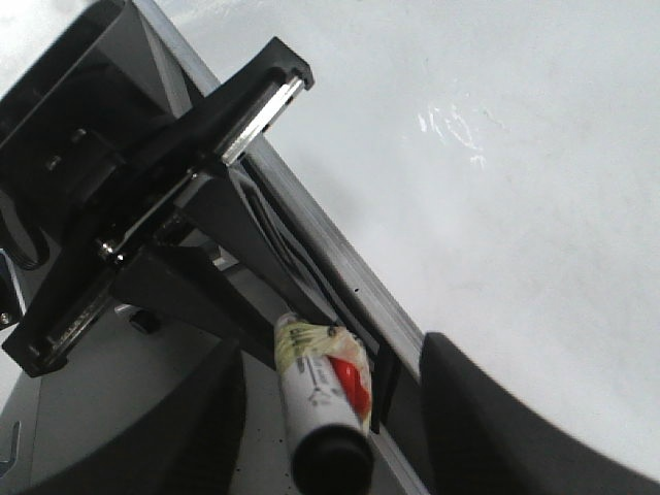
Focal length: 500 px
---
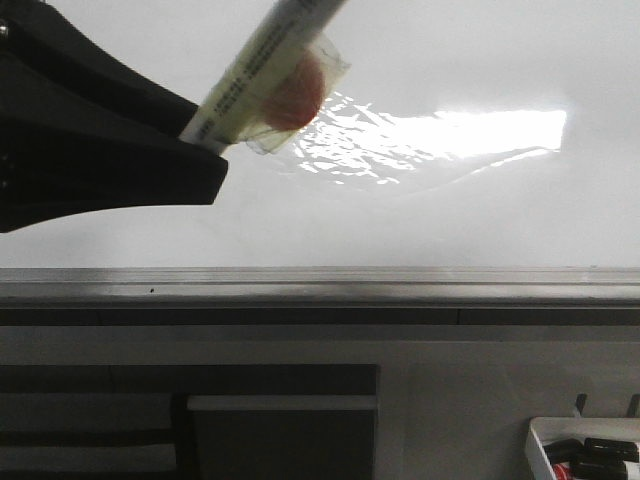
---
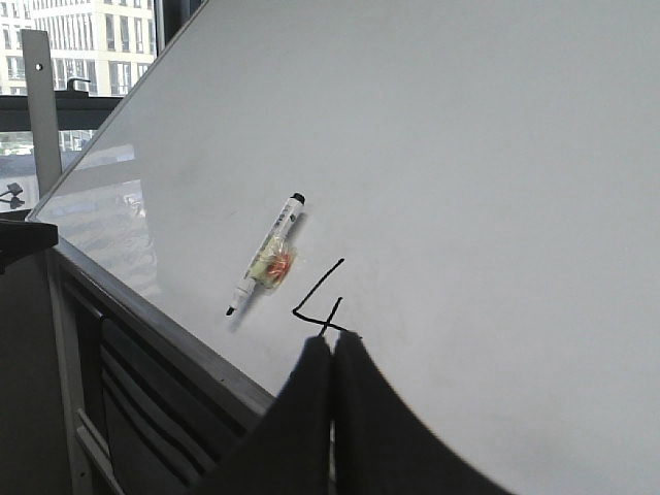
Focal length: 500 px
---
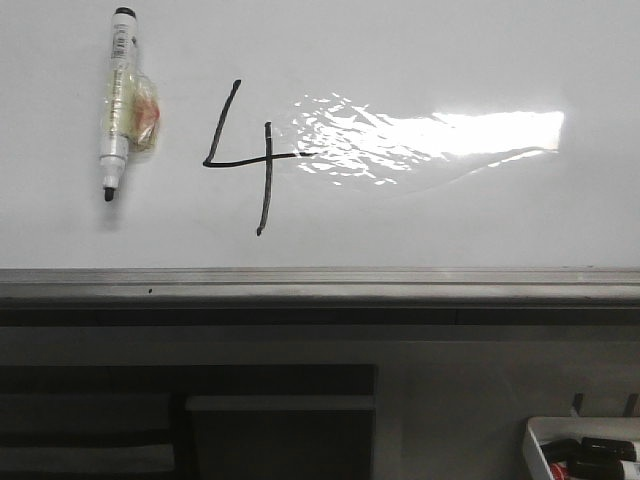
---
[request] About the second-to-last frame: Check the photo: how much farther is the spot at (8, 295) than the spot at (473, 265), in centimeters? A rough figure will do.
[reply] Just about 53 centimetres.
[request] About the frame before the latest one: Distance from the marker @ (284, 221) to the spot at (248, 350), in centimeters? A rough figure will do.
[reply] Roughly 12 centimetres in a straight line.
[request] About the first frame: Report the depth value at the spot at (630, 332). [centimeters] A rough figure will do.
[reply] It's about 22 centimetres away.
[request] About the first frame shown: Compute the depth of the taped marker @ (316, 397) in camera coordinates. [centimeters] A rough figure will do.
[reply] The camera is 10 centimetres from the taped marker @ (316, 397).
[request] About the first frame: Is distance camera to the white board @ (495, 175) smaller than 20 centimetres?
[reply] no
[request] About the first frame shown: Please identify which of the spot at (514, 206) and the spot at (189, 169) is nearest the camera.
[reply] The nearer one is the spot at (189, 169).
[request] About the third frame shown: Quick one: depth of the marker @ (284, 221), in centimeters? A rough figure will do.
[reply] About 48 centimetres.
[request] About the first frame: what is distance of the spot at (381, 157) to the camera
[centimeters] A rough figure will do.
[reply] Somewhere near 32 centimetres.
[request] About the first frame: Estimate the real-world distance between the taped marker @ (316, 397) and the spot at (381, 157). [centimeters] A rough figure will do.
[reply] It comes to 23 centimetres.
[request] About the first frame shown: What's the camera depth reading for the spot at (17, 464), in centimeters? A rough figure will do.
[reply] Close to 46 centimetres.
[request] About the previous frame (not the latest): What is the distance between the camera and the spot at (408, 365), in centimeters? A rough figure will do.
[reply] About 36 centimetres from the camera.
